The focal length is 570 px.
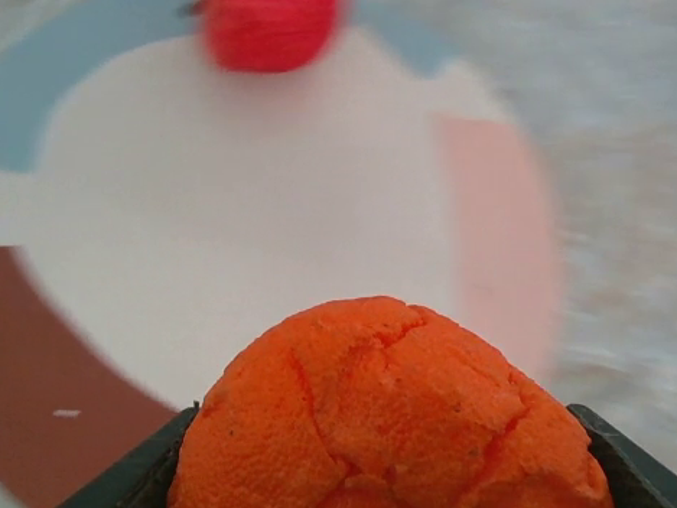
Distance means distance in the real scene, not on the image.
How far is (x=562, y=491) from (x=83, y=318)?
183 mm

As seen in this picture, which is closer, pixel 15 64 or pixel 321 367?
pixel 321 367

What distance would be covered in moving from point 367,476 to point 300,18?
0.18 meters

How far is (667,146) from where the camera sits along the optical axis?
296mm

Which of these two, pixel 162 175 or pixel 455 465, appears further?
pixel 162 175

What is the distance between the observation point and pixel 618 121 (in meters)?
0.29

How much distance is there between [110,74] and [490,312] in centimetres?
18.8

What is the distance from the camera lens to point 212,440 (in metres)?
0.07

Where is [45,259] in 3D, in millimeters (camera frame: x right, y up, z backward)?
(-107, -2, -213)

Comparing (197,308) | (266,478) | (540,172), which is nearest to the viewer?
(266,478)

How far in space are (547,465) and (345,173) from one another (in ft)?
0.62

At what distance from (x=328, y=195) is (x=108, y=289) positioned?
93mm

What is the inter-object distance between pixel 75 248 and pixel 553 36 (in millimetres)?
262

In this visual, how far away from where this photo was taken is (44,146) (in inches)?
8.86

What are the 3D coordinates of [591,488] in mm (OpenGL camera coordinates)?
(33, -31, -72)

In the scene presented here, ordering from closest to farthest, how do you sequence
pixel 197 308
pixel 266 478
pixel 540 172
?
pixel 266 478 → pixel 197 308 → pixel 540 172

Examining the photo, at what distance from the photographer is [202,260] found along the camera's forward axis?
225 mm

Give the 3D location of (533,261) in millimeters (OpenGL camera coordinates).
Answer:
(88, -4, -249)

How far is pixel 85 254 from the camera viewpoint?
216 millimetres

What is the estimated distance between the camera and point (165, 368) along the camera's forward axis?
0.21m

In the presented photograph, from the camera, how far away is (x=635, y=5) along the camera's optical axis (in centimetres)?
32.5

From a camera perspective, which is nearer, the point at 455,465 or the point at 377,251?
the point at 455,465

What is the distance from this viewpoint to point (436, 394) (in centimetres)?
7.4
